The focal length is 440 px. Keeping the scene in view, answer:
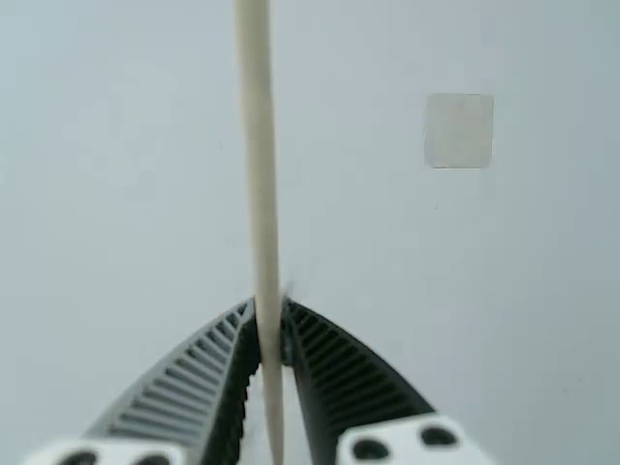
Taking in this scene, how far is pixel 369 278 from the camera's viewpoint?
0.344m

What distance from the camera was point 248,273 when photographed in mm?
346

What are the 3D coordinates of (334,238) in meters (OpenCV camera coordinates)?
(0.026, 0.008, 0.341)

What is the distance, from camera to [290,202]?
0.339m

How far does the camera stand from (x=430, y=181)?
0.334 metres

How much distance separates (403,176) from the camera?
33.4cm

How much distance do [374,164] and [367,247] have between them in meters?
0.064

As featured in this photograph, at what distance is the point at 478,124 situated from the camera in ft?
1.127

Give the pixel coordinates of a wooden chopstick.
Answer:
(257, 174)

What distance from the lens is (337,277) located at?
344 millimetres

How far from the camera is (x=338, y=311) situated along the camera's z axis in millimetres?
349

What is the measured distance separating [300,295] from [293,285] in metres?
0.011

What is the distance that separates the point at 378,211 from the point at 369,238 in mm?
22

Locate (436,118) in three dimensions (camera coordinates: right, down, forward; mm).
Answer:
(104, -85, 341)
